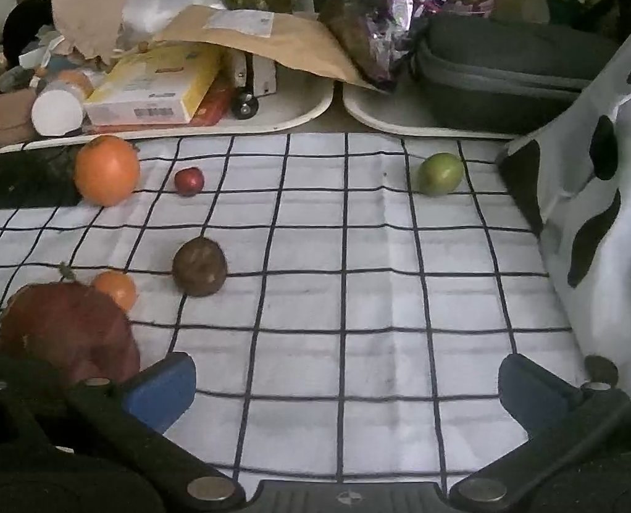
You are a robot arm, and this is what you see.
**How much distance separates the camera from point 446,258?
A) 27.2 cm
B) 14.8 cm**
A)

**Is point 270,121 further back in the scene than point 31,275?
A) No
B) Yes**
B)

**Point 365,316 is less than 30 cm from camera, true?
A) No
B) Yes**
B)

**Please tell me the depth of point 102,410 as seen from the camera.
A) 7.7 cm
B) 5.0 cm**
A)

